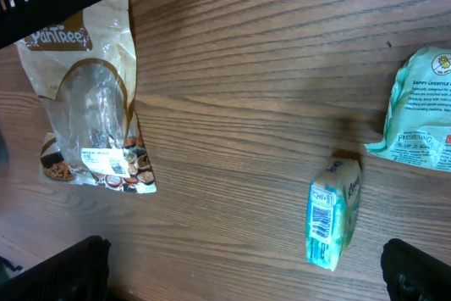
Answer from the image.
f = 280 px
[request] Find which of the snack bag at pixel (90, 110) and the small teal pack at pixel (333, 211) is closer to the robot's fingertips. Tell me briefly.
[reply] The small teal pack is nearer.
